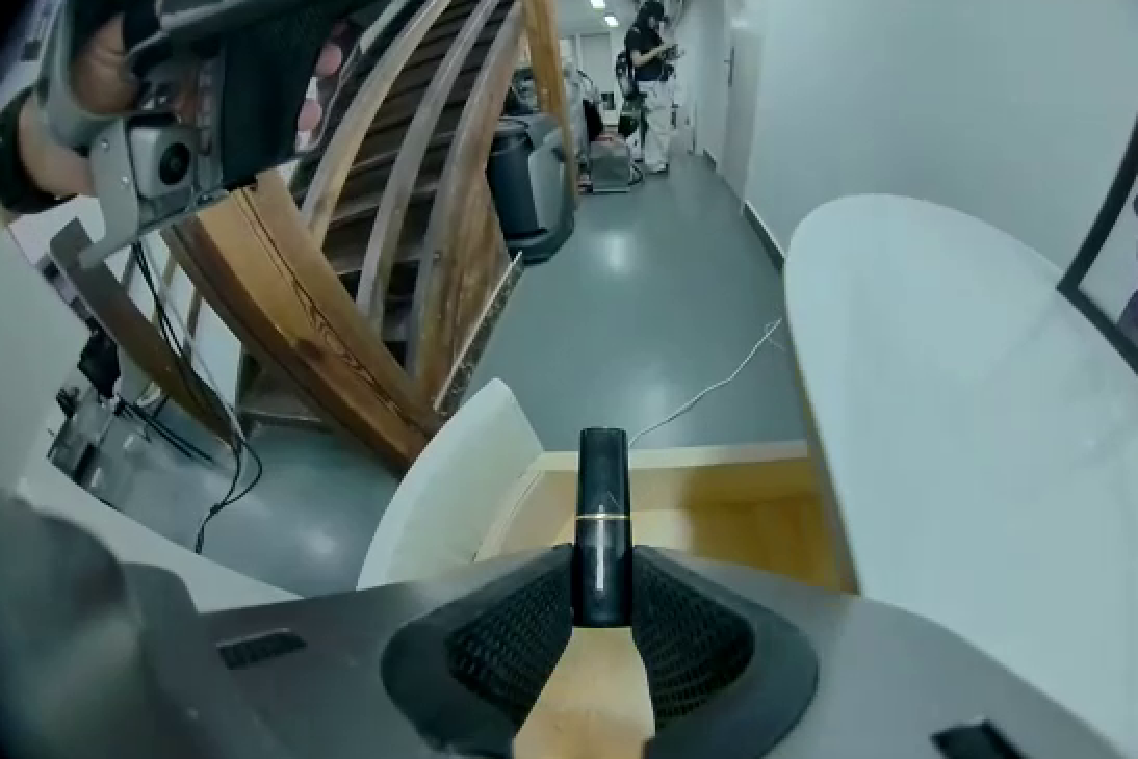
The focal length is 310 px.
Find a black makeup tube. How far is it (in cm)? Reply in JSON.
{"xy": [604, 514], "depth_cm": 11.5}
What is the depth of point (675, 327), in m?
1.257
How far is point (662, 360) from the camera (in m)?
1.152
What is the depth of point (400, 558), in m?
0.122
